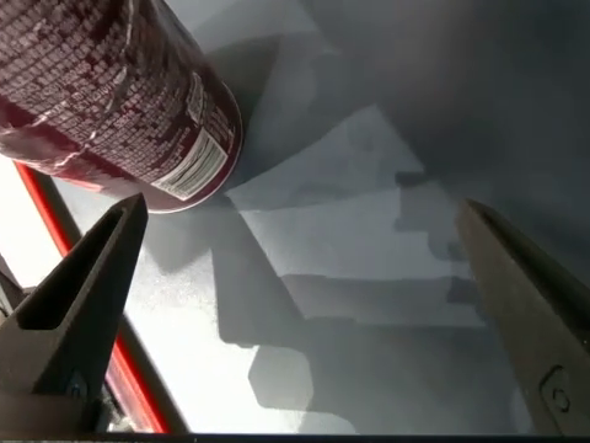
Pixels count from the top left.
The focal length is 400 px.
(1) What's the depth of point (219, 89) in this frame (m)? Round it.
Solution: 0.16
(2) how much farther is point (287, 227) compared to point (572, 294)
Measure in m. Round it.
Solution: 0.09
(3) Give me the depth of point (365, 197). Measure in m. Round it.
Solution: 0.17
